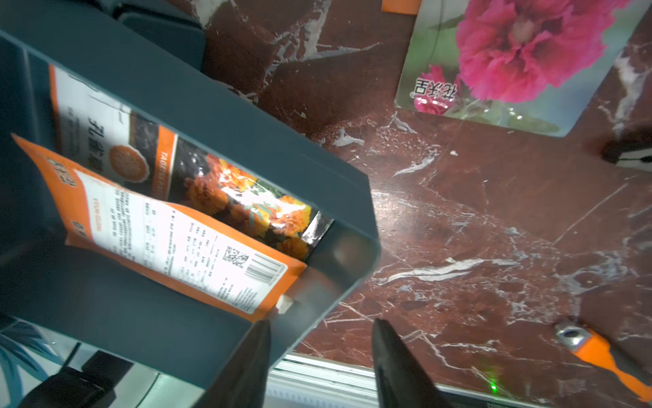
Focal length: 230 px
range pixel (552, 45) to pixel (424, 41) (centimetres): 7.4
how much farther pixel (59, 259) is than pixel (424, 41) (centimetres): 2.9
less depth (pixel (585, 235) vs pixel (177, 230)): pixel (177, 230)
